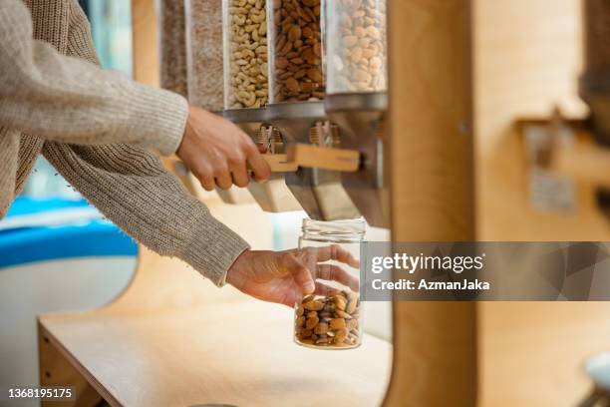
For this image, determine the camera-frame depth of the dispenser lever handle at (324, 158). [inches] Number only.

66

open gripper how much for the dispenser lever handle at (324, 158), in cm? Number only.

3

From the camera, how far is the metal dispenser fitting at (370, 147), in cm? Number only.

166

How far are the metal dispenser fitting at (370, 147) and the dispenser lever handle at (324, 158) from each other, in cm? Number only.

6

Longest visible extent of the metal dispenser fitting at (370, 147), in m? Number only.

0.18

